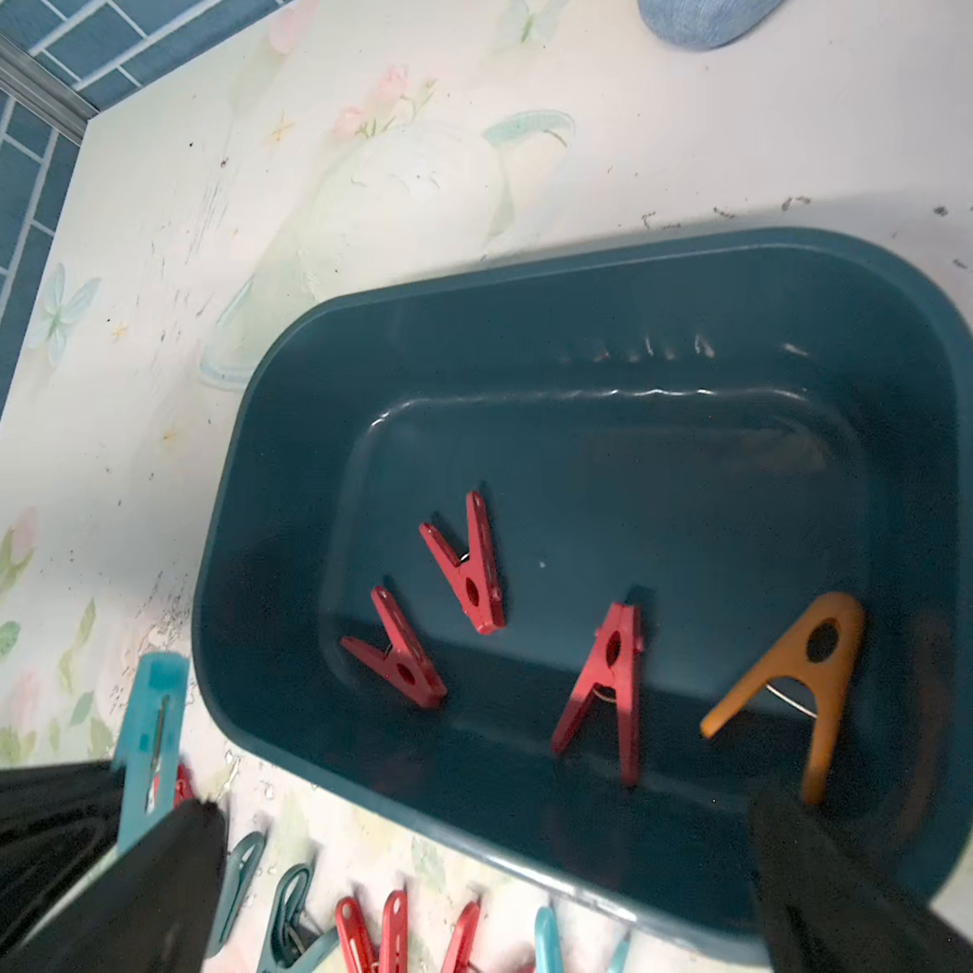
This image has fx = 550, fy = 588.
Operator: Suppose a robot drags the dark teal storage box seen at [708, 410] a little to the left. Relative to the image, is that toward the centre or away from the centre?
Robot: Toward the centre.
Operator: As the camera sees it, on which side, left or right, is the light blue clothespin seen at [151, 724] free to be touched without a sideways swipe also catching the orange clothespin seen at [795, 660]?
Robot: Left.
Operator: Tracing a straight line with your finger from the light blue clothespin seen at [151, 724] toward the red clothespin seen at [621, 643], do you move left or right?
Robot: Right.
Operator: Suppose a toy car drives from the orange clothespin seen at [795, 660] straight to the photo's right side. Does it have to cross the middle of the photo?
Robot: No.
